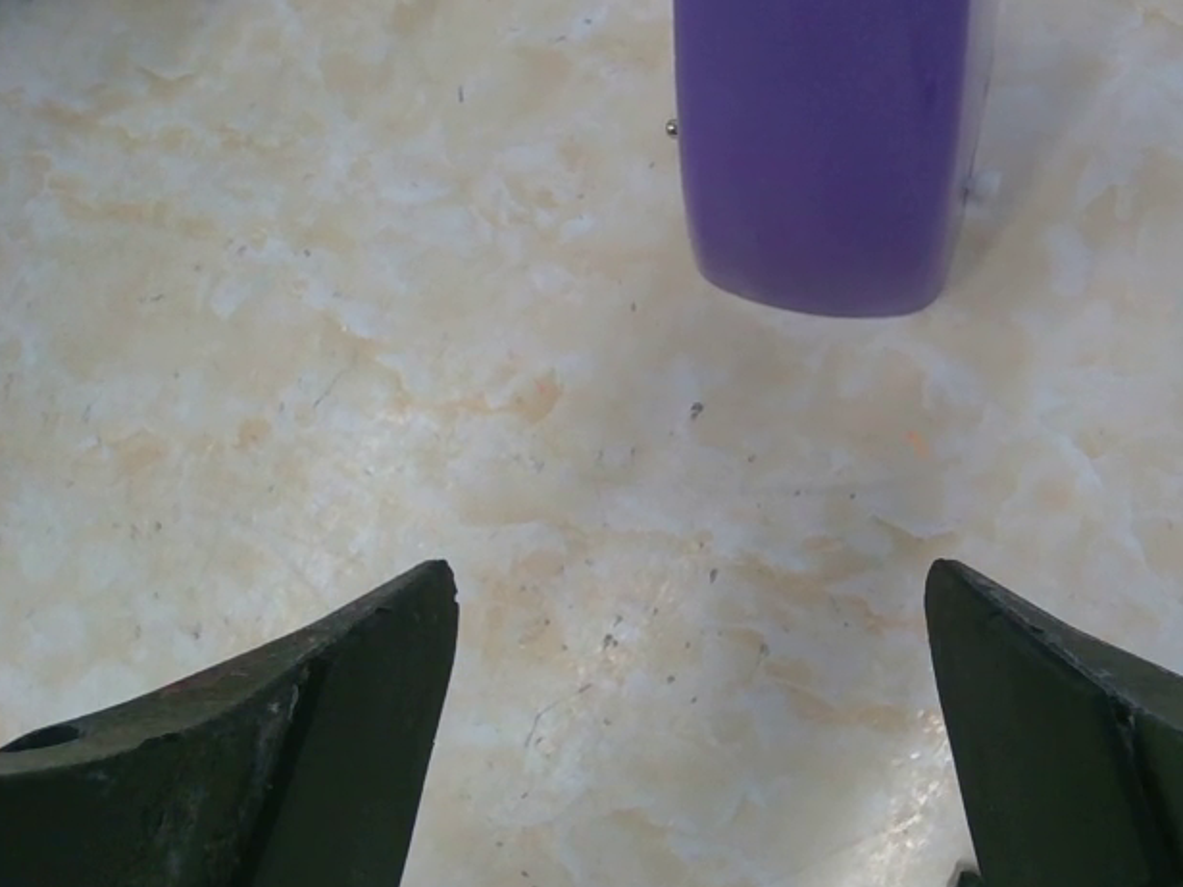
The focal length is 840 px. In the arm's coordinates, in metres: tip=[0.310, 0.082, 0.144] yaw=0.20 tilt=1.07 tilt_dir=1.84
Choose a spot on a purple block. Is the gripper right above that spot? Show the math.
Purple block: at (830, 87)
Going straight down, the gripper lands at: (749, 606)
Offset right in the picture: about 0.028 m
Offset up in the picture: about 0.114 m
Picture right, in the arm's axes = (cos(yaw), sin(yaw)) = (cos(0.20), sin(0.20)) = (0.980, 0.199)
Picture up, in the arm's axes = (-sin(yaw), cos(yaw)) = (-0.199, 0.980)
Move = offset right * picture right + offset up * picture up = 0.028 * (0.980, 0.199) + 0.114 * (-0.199, 0.980) = (0.005, 0.117) m
Goal = tip + move = (0.310, 0.082) + (0.005, 0.117) = (0.315, 0.199) m
Length of the move = sqrt(0.005^2 + 0.117^2) = 0.117 m
Lined up (within 0.02 m)? 0.117 >= 0.02, so no
